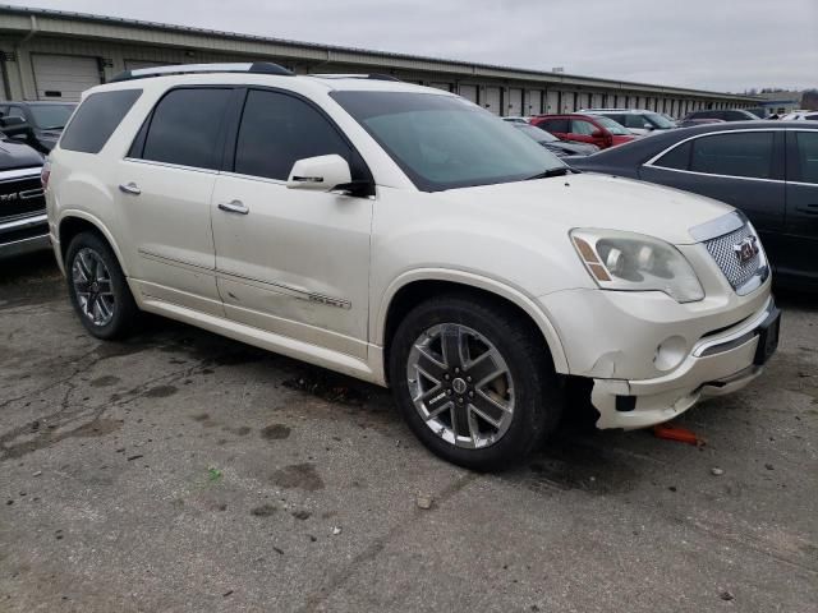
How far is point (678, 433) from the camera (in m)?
3.367
